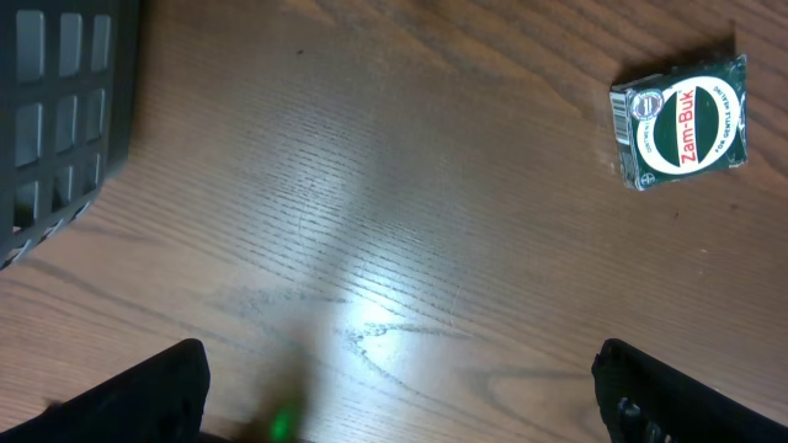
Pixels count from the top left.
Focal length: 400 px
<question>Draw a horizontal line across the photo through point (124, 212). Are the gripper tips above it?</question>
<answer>No.</answer>
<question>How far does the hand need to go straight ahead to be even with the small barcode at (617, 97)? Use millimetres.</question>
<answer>174 mm.</answer>
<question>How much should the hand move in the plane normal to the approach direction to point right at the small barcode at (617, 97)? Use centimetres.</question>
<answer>13.1 cm right, 3.5 cm up.</answer>
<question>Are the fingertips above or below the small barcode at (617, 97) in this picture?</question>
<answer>Below.</answer>
